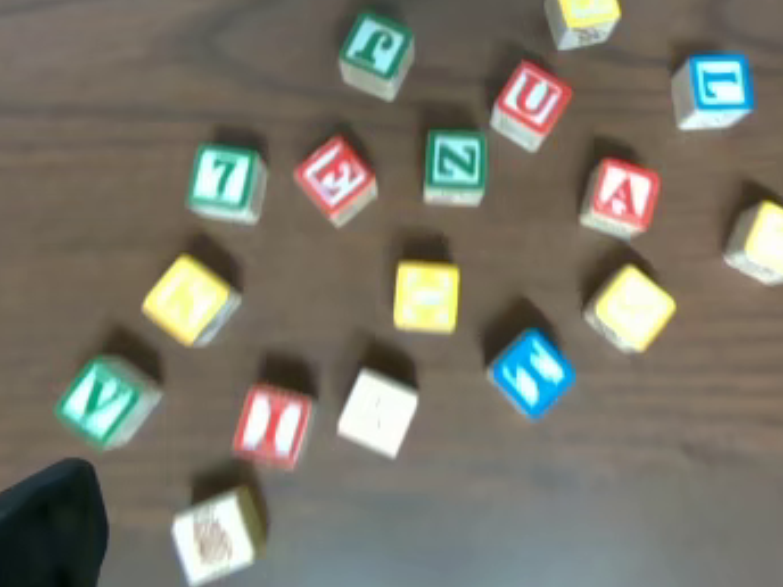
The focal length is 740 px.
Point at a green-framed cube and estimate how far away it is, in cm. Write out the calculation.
Pixel: (456, 149)
Edges: (455, 130), (455, 203)
Size in pixels = 203 - 130 = 73 px
Actual size ≈ 3.6 cm
Depth = focal length · actual size / size in pixels = 740 · 3.6 / 73 = 36.5 cm
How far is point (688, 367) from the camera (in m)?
0.388
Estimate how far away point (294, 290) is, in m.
0.383
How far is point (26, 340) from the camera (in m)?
0.372
